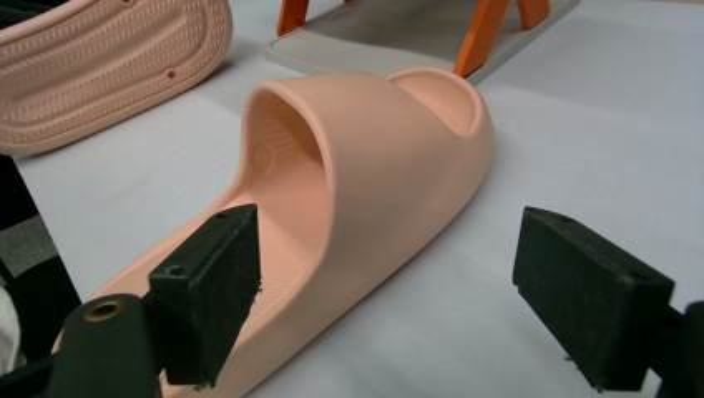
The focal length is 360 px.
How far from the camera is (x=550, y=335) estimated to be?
14.7 centimetres

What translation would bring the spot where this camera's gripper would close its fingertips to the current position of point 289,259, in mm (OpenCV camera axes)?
(-36, 21, 49)

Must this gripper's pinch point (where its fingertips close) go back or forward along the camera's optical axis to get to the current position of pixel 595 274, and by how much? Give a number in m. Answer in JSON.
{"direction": "back", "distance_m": 0.041}

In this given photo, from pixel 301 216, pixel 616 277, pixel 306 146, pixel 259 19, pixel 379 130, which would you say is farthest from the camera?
pixel 259 19

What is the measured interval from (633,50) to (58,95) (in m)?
0.487

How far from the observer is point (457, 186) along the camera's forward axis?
0.595ft

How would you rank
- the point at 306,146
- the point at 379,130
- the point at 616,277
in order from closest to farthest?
the point at 616,277, the point at 379,130, the point at 306,146

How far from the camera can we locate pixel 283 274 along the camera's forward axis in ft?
0.510

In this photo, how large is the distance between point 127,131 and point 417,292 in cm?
31.6

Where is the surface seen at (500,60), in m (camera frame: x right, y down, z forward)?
(0.124, -0.115, 0.298)

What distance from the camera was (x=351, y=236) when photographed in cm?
14.8

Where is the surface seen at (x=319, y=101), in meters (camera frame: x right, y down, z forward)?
(-0.014, -0.042, 0.155)

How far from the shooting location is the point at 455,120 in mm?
212

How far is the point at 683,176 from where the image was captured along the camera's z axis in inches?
7.50

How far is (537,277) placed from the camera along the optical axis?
89 mm

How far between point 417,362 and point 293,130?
0.136 meters

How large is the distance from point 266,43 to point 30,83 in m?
0.217

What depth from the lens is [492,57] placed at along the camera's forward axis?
11.49 inches

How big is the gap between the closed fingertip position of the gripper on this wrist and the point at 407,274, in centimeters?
7.6

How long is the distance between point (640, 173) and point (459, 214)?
0.102m

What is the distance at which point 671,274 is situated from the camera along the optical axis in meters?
0.156

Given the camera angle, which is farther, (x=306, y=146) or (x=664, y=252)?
(x=306, y=146)

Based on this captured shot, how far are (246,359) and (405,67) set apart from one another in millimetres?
261

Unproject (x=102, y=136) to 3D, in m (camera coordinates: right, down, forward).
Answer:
(-0.239, -0.060, 0.343)

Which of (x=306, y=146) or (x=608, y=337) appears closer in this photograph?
(x=608, y=337)

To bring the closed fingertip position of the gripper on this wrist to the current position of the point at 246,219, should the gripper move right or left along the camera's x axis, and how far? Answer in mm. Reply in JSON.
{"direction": "left", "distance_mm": 35}

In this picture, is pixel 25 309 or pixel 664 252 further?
pixel 25 309
